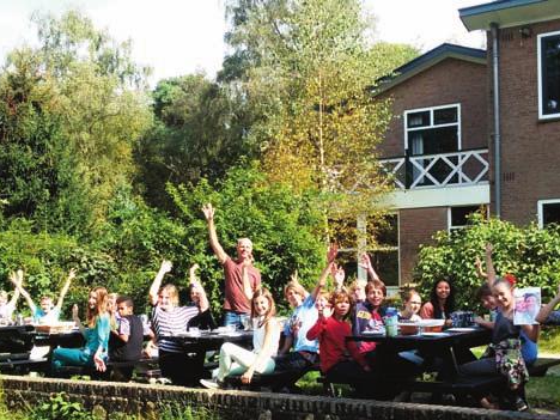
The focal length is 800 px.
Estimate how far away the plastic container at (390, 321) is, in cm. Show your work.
Edges: (391, 306), (391, 336)
Physical size ~ 25.8 cm
Size in pixels = 336 - 306 = 30 px
Depth = focal length * physical size / size in pixels = 800 * 25.8 / 30 = 688.0 cm
